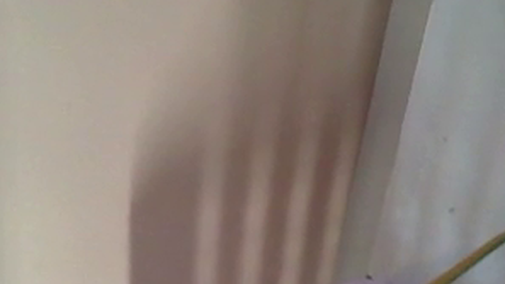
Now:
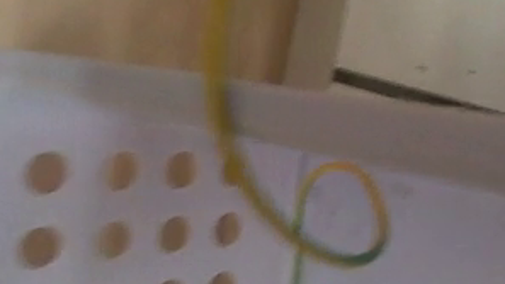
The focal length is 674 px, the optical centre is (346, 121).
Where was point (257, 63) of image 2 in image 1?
[321, 212]
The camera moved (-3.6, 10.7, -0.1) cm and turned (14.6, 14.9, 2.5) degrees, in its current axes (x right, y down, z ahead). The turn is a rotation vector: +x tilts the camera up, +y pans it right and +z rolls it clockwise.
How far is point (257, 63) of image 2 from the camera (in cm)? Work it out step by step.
In image 1: (321, 212)
Lens distortion: small
Without the rotation = (321, 212) rotated by (-14.6, -14.9, -2.5) degrees = (139, 412)
Disparity in y = 412 − 63 = 349 px
Pixels from centre = 412 − 121 = 291 px
Depth = (focal length × move down − pixels from centre × move ahead) / disparity = (674 × 10.7 − 291 × (-0.1)) / 349 = (7211.8 − (-29.1)) / 349 = 7240.9 / 349 = 20.7 cm
